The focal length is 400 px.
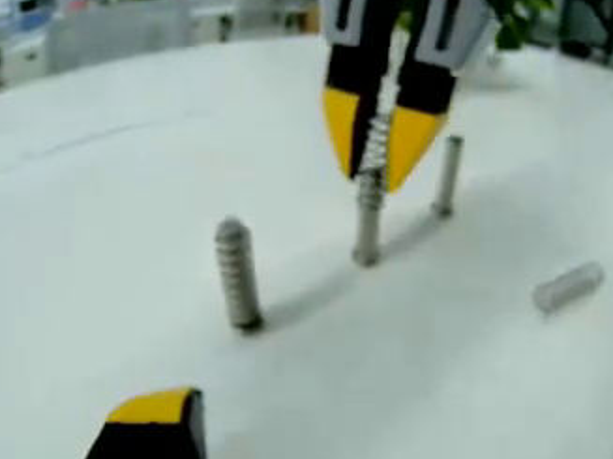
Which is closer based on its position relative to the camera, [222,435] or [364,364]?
[222,435]

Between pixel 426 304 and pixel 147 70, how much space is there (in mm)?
768

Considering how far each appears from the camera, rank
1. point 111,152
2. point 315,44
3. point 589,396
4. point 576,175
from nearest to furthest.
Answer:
point 589,396 → point 576,175 → point 111,152 → point 315,44

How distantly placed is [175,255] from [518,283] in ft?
0.682

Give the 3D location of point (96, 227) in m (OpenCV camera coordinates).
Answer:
(-0.158, 0.001, 0.267)

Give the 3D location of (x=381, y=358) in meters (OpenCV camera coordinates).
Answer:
(0.032, 0.059, 0.173)

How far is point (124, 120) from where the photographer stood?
1.530 ft

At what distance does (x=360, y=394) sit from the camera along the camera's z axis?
157 millimetres

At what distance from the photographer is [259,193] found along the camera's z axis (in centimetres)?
30.3

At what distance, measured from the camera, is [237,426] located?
14.7 cm

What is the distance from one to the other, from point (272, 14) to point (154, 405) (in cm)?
349.8

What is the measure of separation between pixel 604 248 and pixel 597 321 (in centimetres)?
8.7

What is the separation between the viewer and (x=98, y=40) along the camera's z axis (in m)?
0.860

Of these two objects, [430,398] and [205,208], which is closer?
[430,398]

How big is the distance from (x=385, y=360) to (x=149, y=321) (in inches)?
4.76

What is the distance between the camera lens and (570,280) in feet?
0.615

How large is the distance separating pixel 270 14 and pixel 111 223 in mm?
3294

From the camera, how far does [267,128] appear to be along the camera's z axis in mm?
427

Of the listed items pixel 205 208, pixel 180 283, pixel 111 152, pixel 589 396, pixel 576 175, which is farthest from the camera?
pixel 111 152

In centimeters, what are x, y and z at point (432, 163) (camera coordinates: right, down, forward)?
(11.4, -6.0, 34.9)

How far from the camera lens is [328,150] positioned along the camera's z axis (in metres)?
0.371

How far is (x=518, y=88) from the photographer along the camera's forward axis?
0.648 m

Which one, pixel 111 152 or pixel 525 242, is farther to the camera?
pixel 111 152
